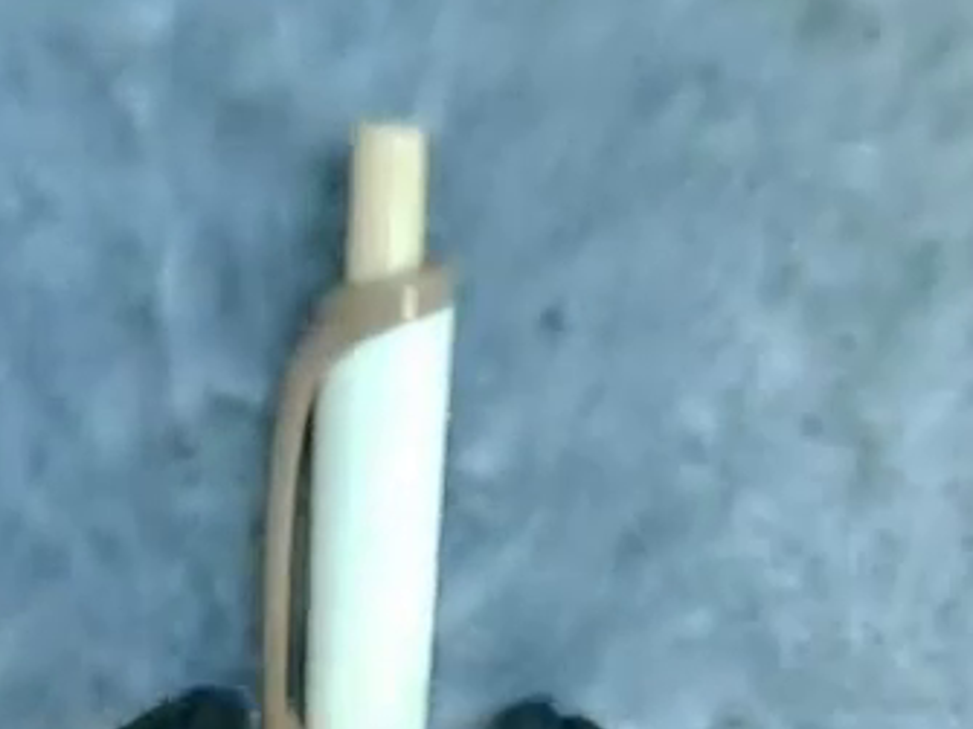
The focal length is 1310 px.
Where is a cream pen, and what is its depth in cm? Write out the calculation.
Location: (367, 585)
Edge pixels: (263, 639), (432, 649)
Apparent size = √((432 - 263)² + (649 - 639)²) = 169 px
True size ≈ 1.5 cm
Depth = focal length · true size / apparent size = 1310 · 1.5 / 169 = 11.6 cm
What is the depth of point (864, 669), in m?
0.12
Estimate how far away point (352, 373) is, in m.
0.11
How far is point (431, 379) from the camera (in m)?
0.11
